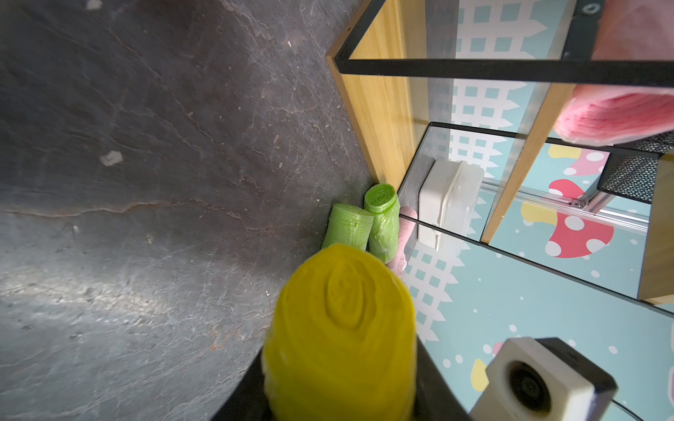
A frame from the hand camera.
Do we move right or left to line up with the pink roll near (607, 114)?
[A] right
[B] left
[A]
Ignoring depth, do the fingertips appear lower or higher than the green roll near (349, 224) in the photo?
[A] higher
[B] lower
[B]
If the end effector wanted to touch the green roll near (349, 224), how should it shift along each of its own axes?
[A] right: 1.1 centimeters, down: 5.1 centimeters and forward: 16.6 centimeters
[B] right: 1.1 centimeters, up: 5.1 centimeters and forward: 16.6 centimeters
[A]
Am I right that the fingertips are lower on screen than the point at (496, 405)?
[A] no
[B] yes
[A]
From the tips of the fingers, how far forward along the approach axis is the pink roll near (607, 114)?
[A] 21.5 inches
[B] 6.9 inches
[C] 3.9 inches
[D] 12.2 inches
[C]
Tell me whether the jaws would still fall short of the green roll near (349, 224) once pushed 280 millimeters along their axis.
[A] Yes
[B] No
[B]
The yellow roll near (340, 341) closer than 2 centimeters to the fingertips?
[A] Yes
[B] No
[B]
